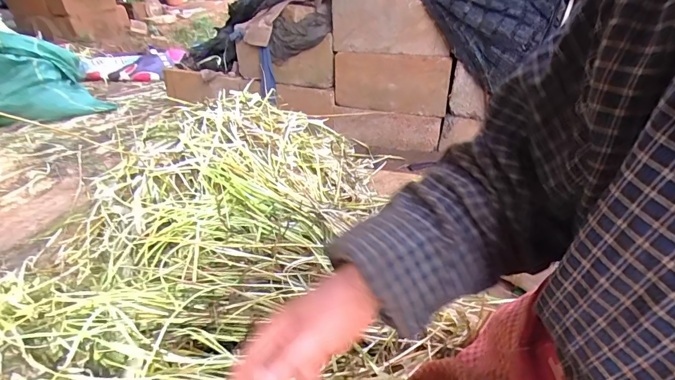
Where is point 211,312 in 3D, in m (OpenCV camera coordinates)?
(-0.212, 0.206, 0.639)

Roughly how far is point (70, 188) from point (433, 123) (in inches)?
47.90

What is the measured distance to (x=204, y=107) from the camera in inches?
35.65

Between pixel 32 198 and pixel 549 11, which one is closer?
pixel 549 11

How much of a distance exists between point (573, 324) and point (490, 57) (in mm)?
1041

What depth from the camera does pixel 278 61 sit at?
141.2 centimetres

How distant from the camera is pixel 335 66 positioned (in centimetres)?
131.4

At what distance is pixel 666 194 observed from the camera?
154 millimetres

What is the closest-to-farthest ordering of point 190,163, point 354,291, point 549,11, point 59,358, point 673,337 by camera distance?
point 673,337 → point 354,291 → point 59,358 → point 190,163 → point 549,11

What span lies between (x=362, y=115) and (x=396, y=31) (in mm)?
290

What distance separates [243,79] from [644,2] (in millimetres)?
1554

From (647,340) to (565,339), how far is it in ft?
0.155

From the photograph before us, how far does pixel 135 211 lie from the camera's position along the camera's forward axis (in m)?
0.767

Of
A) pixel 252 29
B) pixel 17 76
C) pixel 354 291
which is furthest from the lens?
pixel 17 76

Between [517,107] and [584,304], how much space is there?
136 mm

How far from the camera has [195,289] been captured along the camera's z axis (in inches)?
26.88

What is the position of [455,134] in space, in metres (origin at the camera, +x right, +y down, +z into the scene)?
(0.382, -0.179, 1.222)

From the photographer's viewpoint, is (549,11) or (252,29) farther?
(252,29)

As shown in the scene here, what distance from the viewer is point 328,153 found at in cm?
101.8

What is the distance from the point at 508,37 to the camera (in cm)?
103.7

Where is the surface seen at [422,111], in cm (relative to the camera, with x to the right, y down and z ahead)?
(28.3, -26.3, 125.8)

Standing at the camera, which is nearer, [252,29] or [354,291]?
[354,291]

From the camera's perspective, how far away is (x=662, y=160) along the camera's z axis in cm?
15.5
